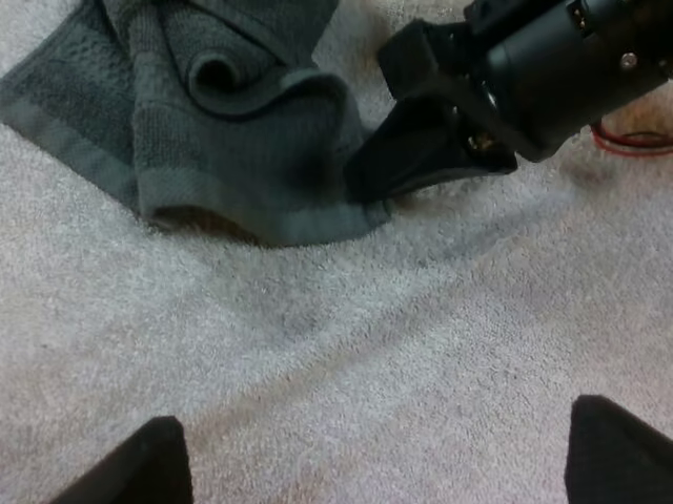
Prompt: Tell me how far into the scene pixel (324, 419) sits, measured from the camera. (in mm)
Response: 282 millimetres.

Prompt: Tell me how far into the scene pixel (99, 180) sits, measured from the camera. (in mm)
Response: 301 millimetres.

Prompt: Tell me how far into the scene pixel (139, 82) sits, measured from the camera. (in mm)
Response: 290 millimetres.

